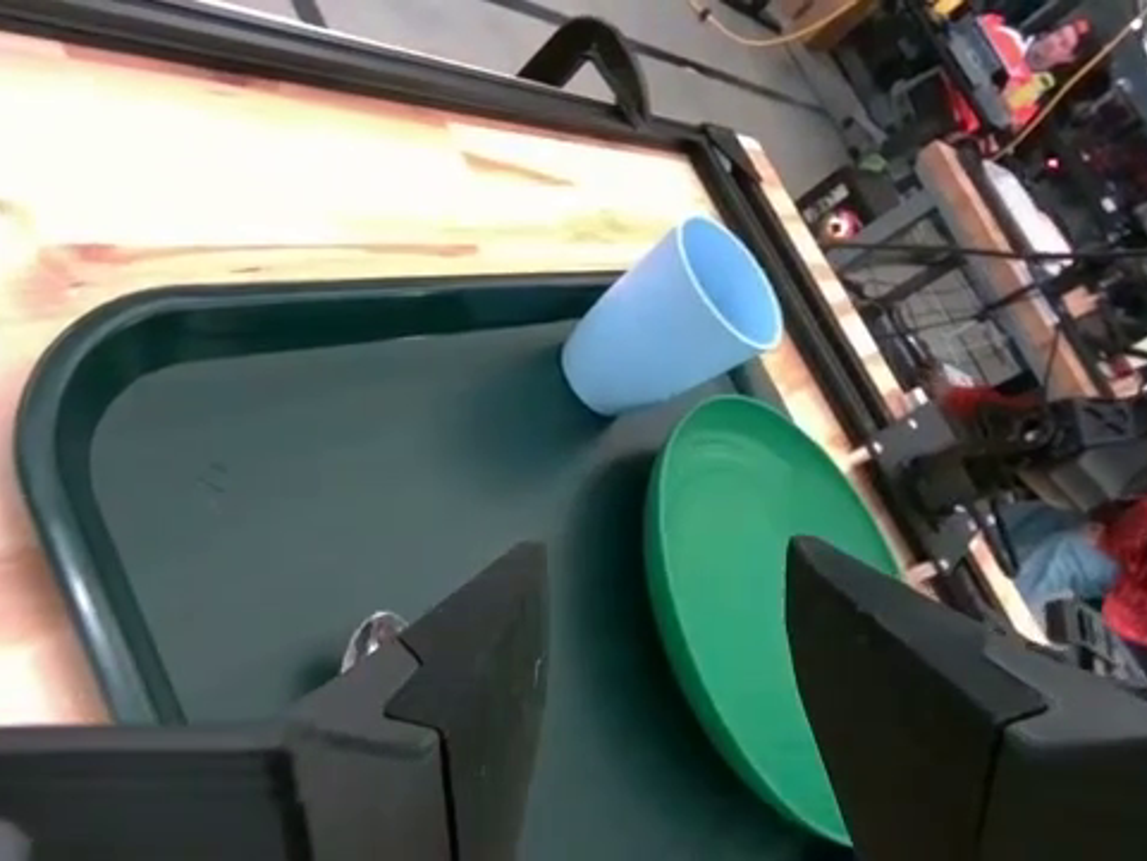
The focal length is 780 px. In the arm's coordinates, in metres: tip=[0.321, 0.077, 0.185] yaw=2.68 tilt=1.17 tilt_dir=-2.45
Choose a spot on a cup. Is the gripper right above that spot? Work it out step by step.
Cup: pixel (663, 321)
Where the gripper would land: (168, 798)
Error right in the image ≈ 0.129 m
Error up in the image ≈ 0.218 m
Image right, in the arm's axes = (cos(yaw), sin(yaw)) = (cos(2.68), sin(2.68)) = (-0.895, 0.445)
Image up, in the arm's axes = (-sin(yaw), cos(yaw)) = (-0.445, -0.895)
Move = error right × image right + error up × image up = 0.129 × (-0.895, 0.445) + 0.218 × (-0.445, -0.895) = (-0.212, -0.138) m
Goal = tip + move = (0.321, 0.077) + (-0.212, -0.138) = (0.109, -0.061) m
Distance to move = √((-0.212)² + (-0.138)²) = 0.253 m
Lined up (within 0.02 m)? 0.253 ≥ 0.02, so no
